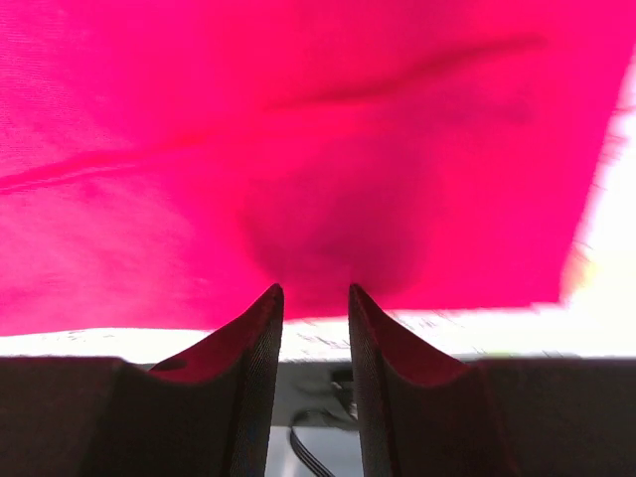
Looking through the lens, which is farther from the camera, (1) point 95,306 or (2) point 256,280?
(1) point 95,306

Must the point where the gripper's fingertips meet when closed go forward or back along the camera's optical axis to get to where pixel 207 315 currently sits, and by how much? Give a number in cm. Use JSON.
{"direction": "forward", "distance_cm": 3.8}

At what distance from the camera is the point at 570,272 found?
13.8 centimetres

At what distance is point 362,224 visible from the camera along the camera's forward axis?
0.131m

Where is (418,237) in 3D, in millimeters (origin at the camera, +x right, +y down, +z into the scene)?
(34, -2, 132)

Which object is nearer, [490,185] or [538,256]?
[490,185]

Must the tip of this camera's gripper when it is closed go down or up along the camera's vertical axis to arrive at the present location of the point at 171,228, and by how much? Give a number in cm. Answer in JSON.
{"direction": "up", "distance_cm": 2.4}

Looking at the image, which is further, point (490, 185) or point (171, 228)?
point (171, 228)

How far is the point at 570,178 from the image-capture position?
10.7 centimetres

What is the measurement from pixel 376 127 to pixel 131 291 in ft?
0.443

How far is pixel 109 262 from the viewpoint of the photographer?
16.2 cm

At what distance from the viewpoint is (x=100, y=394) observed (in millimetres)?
33

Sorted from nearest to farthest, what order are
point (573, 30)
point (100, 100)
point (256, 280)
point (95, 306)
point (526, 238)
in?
point (573, 30) → point (100, 100) → point (526, 238) → point (256, 280) → point (95, 306)

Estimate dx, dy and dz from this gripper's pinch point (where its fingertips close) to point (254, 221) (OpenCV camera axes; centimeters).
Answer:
(-2.1, -2.7, -1.4)

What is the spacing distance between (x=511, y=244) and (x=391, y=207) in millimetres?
44

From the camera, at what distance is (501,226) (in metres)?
0.124

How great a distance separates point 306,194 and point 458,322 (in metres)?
0.096

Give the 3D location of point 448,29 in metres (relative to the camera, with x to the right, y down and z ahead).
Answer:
(0.027, -0.045, 0.082)

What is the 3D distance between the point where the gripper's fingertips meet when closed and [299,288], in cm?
1.5

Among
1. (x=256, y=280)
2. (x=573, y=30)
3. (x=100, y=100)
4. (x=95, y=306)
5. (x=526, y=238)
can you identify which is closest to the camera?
(x=573, y=30)

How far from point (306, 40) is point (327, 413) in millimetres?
257

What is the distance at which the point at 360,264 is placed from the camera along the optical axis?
5.81 inches

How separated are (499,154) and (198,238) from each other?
104 mm

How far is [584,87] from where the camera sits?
8.8cm

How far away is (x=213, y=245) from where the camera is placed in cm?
14.7

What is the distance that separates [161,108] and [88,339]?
0.596 feet

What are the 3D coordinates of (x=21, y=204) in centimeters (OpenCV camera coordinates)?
(-10.7, -1.4, 13.9)
